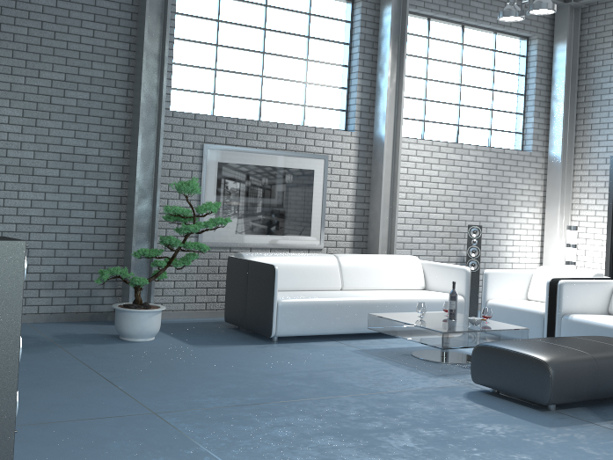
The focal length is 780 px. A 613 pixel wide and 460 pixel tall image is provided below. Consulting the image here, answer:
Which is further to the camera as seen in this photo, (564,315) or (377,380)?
(564,315)

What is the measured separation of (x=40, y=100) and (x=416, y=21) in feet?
15.2

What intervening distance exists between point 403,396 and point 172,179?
341 cm

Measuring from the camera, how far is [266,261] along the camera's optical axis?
721 cm

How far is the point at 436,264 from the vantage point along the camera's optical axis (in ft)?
26.5

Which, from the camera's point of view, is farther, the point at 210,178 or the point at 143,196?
the point at 210,178

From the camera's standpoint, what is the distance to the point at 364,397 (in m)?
4.98

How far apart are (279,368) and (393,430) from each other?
1.52 meters

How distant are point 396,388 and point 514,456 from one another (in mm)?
1356

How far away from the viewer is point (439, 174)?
9300mm

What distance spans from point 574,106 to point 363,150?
3169 millimetres

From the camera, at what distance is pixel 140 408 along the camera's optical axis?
4.34 meters

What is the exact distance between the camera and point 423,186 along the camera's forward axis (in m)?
9.18

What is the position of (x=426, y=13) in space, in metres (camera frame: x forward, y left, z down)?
(9.19, -1.42, -2.55)

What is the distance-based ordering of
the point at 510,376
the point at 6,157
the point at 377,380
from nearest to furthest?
the point at 510,376, the point at 377,380, the point at 6,157

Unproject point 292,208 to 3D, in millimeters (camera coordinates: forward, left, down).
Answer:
(8190, 150, -232)

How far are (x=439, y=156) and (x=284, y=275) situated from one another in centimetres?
298

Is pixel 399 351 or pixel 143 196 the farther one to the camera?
pixel 143 196

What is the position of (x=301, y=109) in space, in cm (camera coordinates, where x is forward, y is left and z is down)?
(843, 6, -131)

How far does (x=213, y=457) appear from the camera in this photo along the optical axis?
362 cm

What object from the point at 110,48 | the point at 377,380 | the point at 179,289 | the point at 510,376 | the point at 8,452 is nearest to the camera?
the point at 8,452

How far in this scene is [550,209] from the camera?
33.2ft

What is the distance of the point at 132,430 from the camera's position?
3.93m
